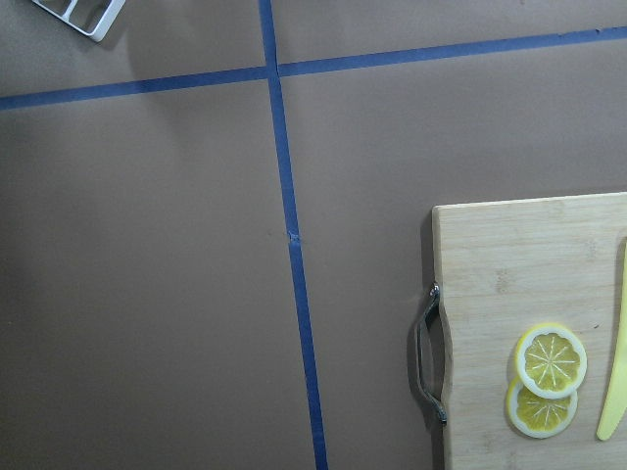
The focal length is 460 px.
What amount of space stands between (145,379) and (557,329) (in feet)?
1.111

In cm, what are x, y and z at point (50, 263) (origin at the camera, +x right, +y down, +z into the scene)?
(-21.5, 2.1, 37.2)

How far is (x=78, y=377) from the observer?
37.8cm

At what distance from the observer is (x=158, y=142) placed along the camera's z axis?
1.208 feet

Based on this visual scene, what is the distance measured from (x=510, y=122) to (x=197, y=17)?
26.7 centimetres

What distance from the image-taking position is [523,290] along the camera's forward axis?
0.365m

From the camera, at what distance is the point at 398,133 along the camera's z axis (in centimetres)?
37.2

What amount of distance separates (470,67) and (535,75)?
0.177 feet

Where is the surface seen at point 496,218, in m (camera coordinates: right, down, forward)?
(0.145, -0.015, 0.362)

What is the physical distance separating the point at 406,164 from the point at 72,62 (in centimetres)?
28.0

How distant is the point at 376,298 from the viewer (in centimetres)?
37.9

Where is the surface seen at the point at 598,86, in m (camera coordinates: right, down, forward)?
(0.234, -0.124, 0.373)

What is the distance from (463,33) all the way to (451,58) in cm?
2.2

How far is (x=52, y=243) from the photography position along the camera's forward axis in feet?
1.217

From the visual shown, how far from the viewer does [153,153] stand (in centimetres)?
36.9

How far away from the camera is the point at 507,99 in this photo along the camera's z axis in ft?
1.221

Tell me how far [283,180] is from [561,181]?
0.230 m

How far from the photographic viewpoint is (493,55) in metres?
0.370
